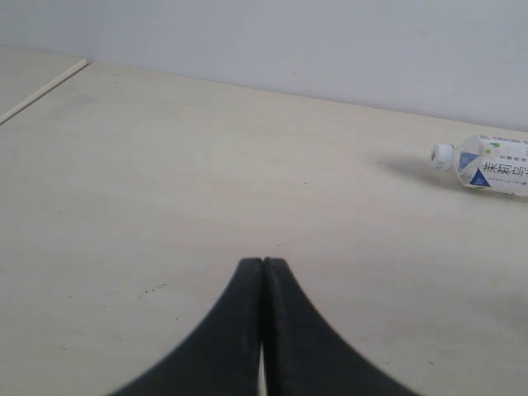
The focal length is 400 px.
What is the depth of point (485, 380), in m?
0.293
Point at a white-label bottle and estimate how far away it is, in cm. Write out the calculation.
Pixel: (491, 165)
Edge pixels: (477, 188), (483, 135)
Span in pixels = √((483 - 477)² + (188 - 135)²) = 53 px
Real span ≈ 6.1 cm
Distance from the camera = focal length · real span / span in pixels = 400 · 6.1 / 53 = 46.0 cm
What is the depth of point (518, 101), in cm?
63.4
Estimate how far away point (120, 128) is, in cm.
52.6
